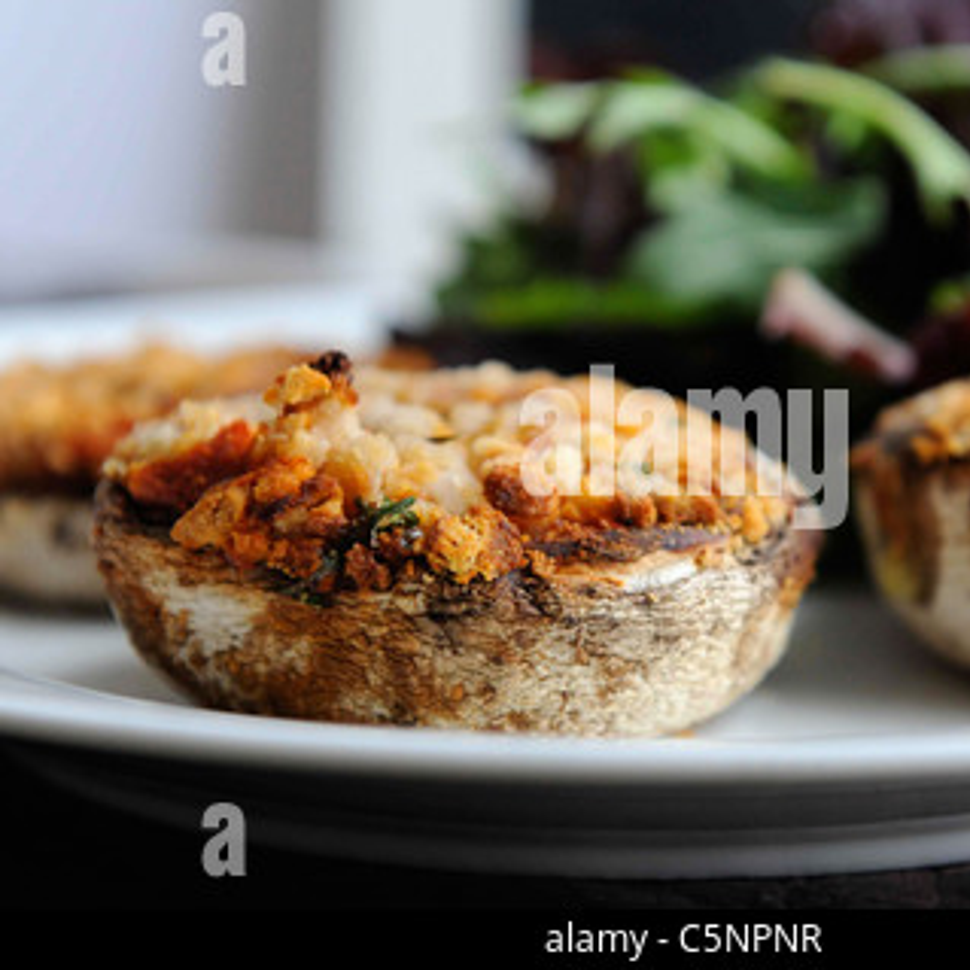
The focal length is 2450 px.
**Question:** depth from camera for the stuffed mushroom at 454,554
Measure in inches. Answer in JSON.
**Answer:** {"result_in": 8.0}

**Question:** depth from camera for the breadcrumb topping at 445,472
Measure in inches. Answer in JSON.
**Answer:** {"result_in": 8.3}

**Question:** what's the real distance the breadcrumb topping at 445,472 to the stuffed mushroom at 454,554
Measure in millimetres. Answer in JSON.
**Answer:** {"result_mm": 10}

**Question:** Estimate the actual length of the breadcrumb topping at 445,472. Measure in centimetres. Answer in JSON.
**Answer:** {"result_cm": 5.9}

